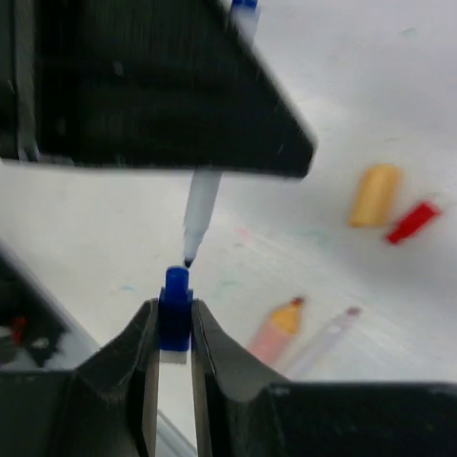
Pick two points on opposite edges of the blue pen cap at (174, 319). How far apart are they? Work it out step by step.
Real span ~ 3.3 cm
Opposite edges: (172, 351), (178, 266)
Span in pixels = sqrt((178 - 172)**2 + (351 - 266)**2) = 85 px
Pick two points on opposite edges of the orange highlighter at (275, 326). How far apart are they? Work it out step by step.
Real span ~ 2.3 cm
Opposite edges: (266, 319), (291, 337)
Span in pixels = sqrt((291 - 266)**2 + (337 - 319)**2) = 31 px
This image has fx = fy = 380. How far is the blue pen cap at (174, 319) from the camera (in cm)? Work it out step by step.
Distance = focal length * real span / span in pixels = 380 * 3.3 / 85 = 14.8 cm
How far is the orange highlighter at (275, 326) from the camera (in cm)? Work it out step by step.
Distance = focal length * real span / span in pixels = 380 * 2.3 / 31 = 28.2 cm
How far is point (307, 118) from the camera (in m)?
0.280
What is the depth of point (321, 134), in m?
0.274
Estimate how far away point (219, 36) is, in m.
0.095
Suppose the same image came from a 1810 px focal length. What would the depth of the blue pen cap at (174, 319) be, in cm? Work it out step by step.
Distance = focal length * real span / span in pixels = 1810 * 3.3 / 85 = 70.3 cm
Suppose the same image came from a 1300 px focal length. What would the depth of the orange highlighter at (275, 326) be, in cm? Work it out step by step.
Distance = focal length * real span / span in pixels = 1300 * 2.3 / 31 = 96.5 cm
